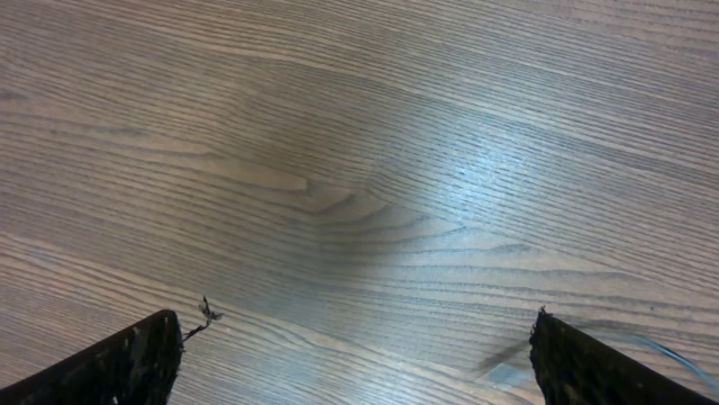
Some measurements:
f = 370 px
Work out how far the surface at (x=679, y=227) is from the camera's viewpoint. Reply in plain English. The surface at (x=679, y=227) has a depth from the camera of 28.5 cm.
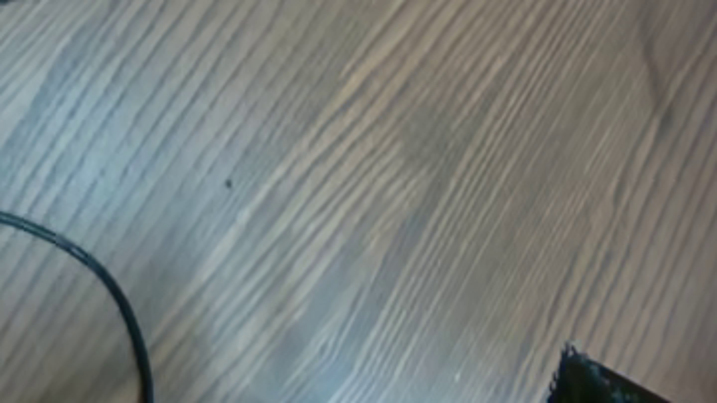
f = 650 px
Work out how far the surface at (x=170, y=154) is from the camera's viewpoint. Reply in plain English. The surface at (x=170, y=154) has a depth from the camera of 31.2 cm.
